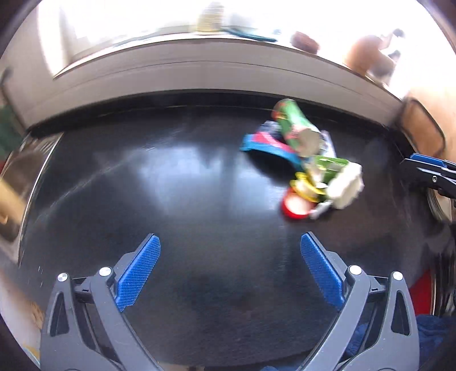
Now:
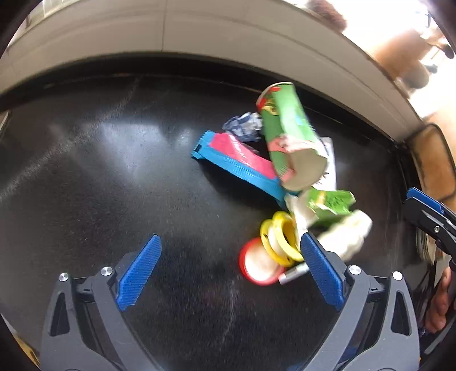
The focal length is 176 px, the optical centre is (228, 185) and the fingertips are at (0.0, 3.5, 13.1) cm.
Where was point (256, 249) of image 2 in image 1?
[291, 197]
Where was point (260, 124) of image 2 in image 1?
[277, 127]
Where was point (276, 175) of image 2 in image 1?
[292, 151]
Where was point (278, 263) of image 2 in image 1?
[309, 201]
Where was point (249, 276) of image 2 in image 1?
[291, 213]
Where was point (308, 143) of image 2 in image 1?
[306, 127]
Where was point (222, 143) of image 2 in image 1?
[258, 138]
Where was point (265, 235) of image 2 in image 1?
[295, 185]
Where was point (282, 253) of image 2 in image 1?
[308, 193]
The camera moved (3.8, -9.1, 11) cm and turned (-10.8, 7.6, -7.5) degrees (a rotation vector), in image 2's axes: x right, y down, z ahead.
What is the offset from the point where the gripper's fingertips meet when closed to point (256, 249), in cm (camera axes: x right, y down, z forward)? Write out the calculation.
In image 1: (291, 197)
Lens distortion: small
Without the rotation = (291, 197) rotated by (10.8, -7.6, 7.5) degrees = (266, 170)
Disparity in y = 170 − 249 = -79 px
Pixels from centre = 170 − 185 = -15 px
Depth = (focal length × move down − pixels from centre × move ahead) ÷ disparity = (176 × (-9.1) − (-15) × 11) ÷ (-79) = (-1601.6 − (-165)) ÷ (-79) = -1436.6 ÷ (-79) = 18.2 cm
Right of the camera ≈ 3.1 cm
Down from the camera ≈ 7.0 cm
From the fingertips = (right, down, depth) − fingertips = (3.1, 7.0, 18.2) − (0.0, 3.5, 13.1) = (3.1, 3.5, 5.1) cm
If I closed now, would that point be between the fingertips? no
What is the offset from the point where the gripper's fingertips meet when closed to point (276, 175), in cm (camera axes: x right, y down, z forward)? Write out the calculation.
In image 1: (292, 151)
Lens distortion: small
Without the rotation = (292, 151) rotated by (10.8, -7.6, 7.5) degrees = (275, 125)
Disparity in y = 125 − 175 = -50 px
Pixels from centre = 125 − 185 = -60 px
Depth = (focal length × move down − pixels from centre × move ahead) ÷ disparity = (176 × (-9.1) − (-60) × 11) ÷ (-50) = (-1601.6 − (-660)) ÷ (-50) = -941.6 ÷ (-50) = 18.8 cm
Right of the camera ≈ 5.3 cm
Down from the camera ≈ -1.1 cm
From the fingertips = (right, down, depth) − fingertips = (5.3, -1.1, 18.8) − (0.0, 3.5, 13.1) = (5.3, -4.6, 5.7) cm
If I closed now, would that point be between the fingertips? no
